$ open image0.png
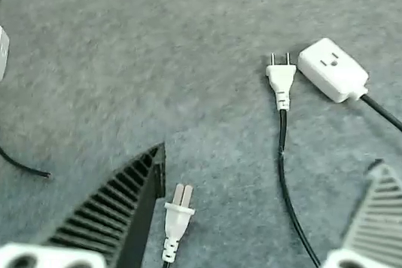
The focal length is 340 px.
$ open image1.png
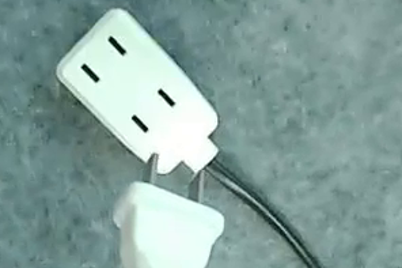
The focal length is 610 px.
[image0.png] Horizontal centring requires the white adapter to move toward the left.
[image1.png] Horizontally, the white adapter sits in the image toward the left.
